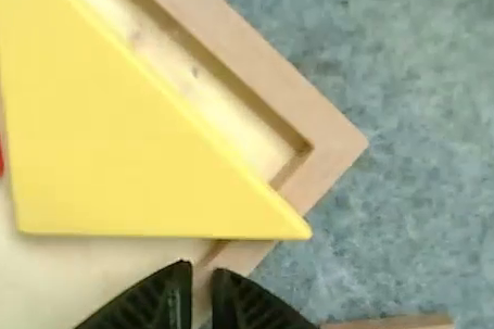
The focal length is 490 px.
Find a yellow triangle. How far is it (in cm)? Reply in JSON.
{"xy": [115, 156], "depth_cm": 10.8}
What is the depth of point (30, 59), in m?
0.105
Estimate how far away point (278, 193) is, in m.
0.116
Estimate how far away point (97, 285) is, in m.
0.124
